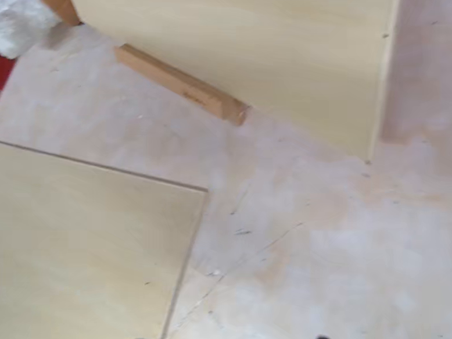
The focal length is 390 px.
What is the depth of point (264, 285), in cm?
36.8
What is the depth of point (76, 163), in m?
0.526
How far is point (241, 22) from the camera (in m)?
0.324
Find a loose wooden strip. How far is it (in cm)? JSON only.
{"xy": [181, 86], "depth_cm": 42.6}
